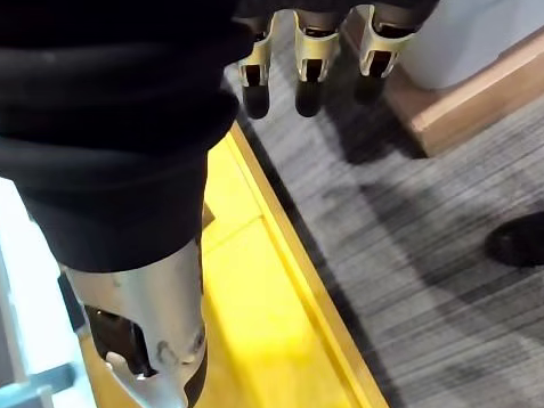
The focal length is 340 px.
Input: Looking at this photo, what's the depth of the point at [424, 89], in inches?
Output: 15.6 inches
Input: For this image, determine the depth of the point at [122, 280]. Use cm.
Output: 6.8 centimetres
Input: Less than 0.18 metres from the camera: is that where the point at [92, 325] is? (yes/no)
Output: yes
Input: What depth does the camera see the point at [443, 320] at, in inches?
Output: 22.1 inches
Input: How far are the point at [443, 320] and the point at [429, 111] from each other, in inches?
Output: 13.4 inches
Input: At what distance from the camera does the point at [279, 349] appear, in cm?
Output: 44.2 centimetres
